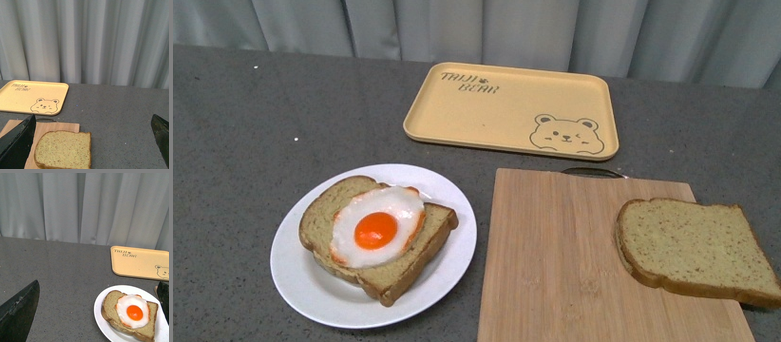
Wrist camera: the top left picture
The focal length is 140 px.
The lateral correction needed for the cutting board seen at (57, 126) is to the left.
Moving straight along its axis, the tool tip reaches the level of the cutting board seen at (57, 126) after 252 millimetres.
